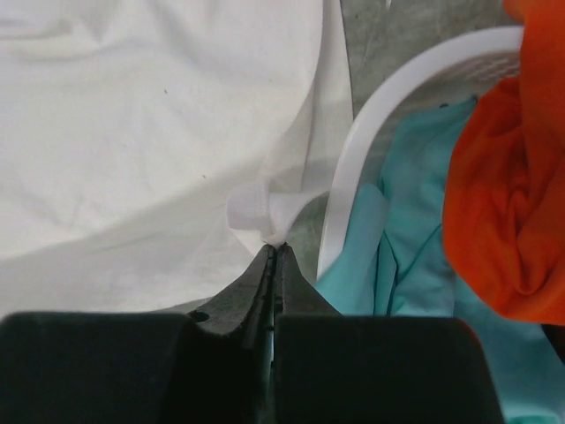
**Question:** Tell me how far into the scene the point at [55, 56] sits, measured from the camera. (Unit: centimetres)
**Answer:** 23.9 cm

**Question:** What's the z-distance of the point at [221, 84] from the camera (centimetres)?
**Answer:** 24.1 cm

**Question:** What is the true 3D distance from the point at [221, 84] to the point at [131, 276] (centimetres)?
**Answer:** 18.4 cm

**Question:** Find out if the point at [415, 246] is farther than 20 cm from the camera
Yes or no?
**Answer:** Yes

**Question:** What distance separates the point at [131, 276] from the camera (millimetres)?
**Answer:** 305 mm

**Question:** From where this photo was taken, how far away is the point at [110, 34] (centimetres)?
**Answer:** 23.2 cm

